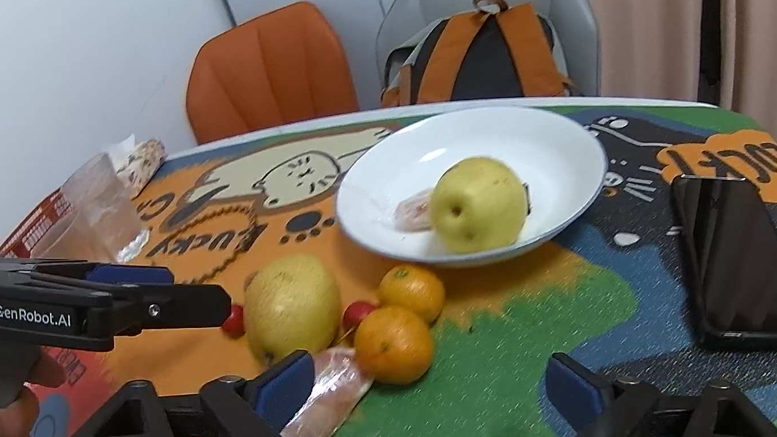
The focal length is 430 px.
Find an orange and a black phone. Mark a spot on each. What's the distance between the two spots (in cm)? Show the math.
Orange: pixel (395, 345), depth: about 21.3 cm
Black phone: pixel (745, 293), depth: about 20.0 cm
Offset in the image plane: about 20.7 cm
Depth offset = 21.3 - 20.0 = 1.3 cm
Straight-line distance = sqrt(offset in the image plane^2 + depth offset^2) = sqrt(20.7^2 + 1.3^2) = 20.7 cm
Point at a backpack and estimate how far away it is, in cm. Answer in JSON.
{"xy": [505, 52], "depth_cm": 67.8}
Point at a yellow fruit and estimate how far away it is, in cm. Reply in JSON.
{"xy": [294, 309], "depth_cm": 22.9}
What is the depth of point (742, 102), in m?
1.204
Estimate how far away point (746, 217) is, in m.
0.242
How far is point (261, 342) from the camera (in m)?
0.226
